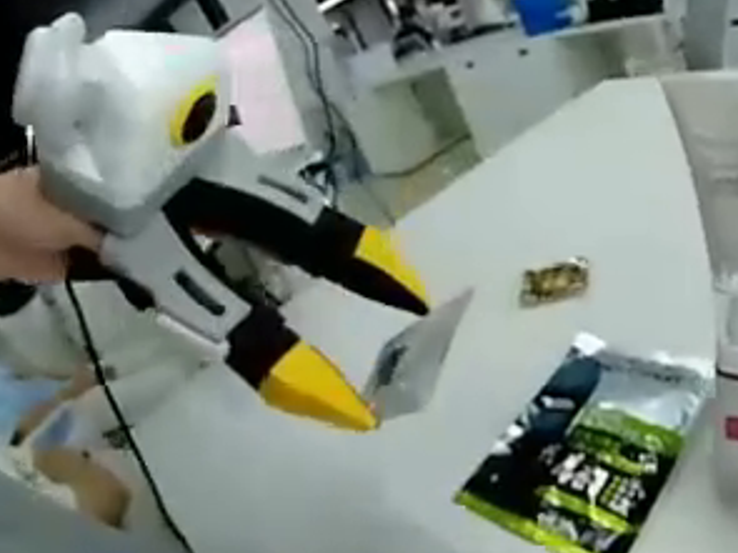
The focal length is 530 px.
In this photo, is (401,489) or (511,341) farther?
(511,341)

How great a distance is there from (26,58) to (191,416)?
447 mm

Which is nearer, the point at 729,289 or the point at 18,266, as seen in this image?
the point at 729,289

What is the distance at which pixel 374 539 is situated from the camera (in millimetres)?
290

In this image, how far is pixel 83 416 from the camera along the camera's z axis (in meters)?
1.216

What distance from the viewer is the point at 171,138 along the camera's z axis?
0.596 ft

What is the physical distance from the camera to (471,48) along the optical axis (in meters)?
3.262

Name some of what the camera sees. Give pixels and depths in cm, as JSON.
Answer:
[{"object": "tube", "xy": [729, 191], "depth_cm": 19.1}, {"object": "gold wrapper", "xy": [556, 281], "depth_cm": 45.4}, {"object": "sachet", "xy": [416, 356], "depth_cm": 21.9}, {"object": "green-and-black packet", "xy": [584, 459], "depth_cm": 27.2}]

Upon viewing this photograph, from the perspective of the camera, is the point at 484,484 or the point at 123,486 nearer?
the point at 484,484

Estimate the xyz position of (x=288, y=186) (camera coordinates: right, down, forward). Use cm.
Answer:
(-3.8, -4.4, 25.0)

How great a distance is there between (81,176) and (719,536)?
32.0 cm

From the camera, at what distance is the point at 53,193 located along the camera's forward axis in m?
0.194

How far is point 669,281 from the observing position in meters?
0.382

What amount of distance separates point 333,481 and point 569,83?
2.655 m

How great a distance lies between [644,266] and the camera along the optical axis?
1.365ft

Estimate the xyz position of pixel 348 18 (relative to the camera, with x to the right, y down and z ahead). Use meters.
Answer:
(-0.178, -2.811, 5.280)

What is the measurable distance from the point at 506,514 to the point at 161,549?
0.250 metres

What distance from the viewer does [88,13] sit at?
0.760 metres
